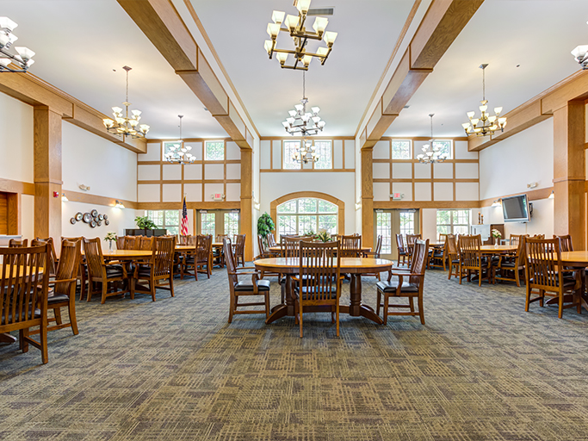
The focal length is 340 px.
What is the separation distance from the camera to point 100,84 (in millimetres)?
8368

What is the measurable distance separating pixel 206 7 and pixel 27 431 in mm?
5695

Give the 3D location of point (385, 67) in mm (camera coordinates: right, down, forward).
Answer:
(1996, -3334, 7447)

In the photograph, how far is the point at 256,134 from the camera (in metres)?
12.6

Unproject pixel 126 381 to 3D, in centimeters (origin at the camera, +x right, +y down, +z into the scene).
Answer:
(-136, 131, 286)

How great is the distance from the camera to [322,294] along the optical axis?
3.86 meters

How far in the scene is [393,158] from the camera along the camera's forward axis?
1279 cm

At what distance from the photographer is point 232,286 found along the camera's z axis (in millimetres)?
4322

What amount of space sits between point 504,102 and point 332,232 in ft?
22.6

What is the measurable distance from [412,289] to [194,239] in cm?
642

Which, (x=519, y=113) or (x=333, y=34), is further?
(x=519, y=113)

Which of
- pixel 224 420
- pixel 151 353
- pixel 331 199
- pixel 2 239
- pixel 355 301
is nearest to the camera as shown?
pixel 224 420

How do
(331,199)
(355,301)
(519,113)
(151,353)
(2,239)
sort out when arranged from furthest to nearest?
(331,199) → (519,113) → (2,239) → (355,301) → (151,353)

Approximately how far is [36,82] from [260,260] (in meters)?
7.39

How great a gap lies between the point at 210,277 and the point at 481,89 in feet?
26.3

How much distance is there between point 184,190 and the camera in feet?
43.3

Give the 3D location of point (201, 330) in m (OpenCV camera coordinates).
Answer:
(-1.10, 1.30, 4.13)

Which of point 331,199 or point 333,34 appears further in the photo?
point 331,199

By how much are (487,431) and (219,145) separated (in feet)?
41.2

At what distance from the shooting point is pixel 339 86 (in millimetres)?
8454

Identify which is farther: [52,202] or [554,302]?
[52,202]

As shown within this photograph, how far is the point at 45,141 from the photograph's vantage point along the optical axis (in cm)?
846

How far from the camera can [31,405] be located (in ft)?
8.36
